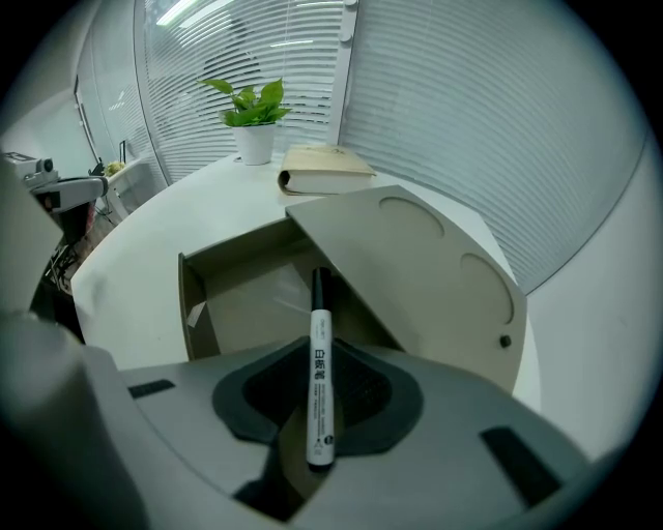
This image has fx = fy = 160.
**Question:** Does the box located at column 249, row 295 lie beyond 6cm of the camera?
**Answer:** Yes.

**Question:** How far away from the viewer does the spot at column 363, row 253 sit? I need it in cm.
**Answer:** 12.0cm.

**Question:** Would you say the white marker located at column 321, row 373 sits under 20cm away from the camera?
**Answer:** Yes.

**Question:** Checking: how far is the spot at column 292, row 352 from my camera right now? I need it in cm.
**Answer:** 8.5cm.

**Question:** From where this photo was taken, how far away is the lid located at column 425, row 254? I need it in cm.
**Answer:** 12.8cm.

